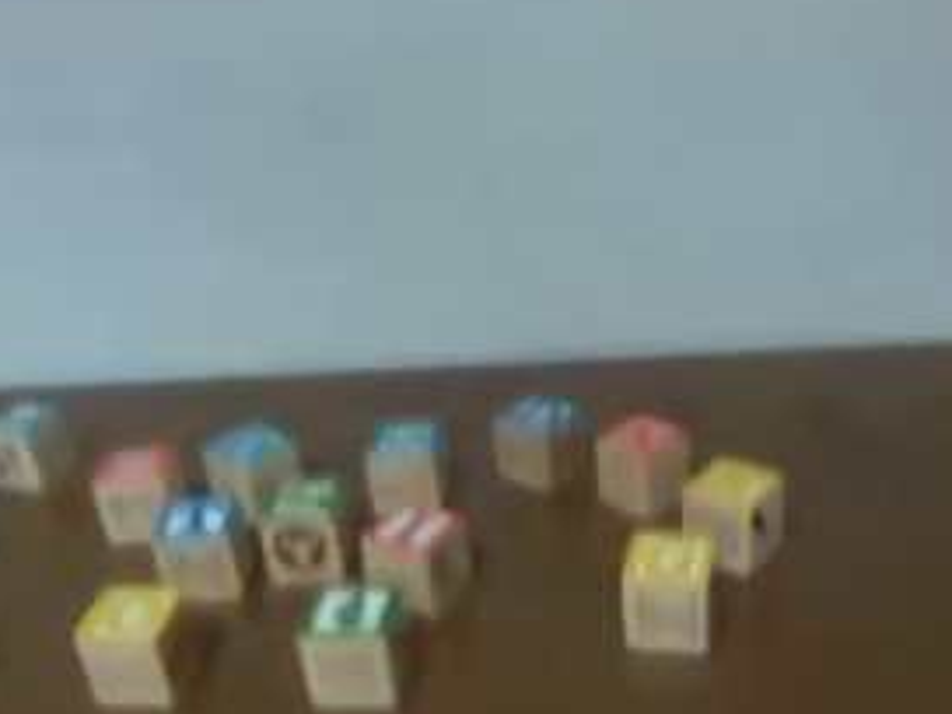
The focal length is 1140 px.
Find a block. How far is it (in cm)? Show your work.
Position in the image: (673, 558)
Opposite edges: (663, 648), (672, 532)
Apparent span = √((672 - 663)² + (648 - 532)²) = 116 px
Real span ≈ 4.1 cm
Depth = focal length × real span / apparent span = 1140 × 4.1 / 116 = 40.3 cm
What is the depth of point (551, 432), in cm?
49.6
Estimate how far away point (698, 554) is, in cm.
39.9
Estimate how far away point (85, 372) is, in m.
0.64
